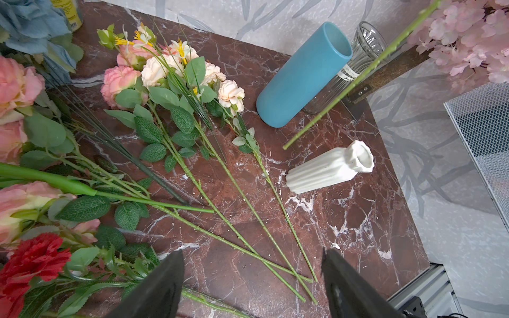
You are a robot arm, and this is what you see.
The white ribbed vase at (330, 168): how far in front of the fingers, along the direction the hand points? Measure in cm. Tell me briefly.
21 centimetres ahead.

Question for the scene: gripper goes 40 centimetres ahead in its facing direction — is the blue vase at (300, 76) still beyond it?
No.

What is the up/down distance the TCP must travel in the tool frame to align with the blue vase at (300, 76)? Measure in cm. Tell me briefly.
Approximately 6 centimetres up.

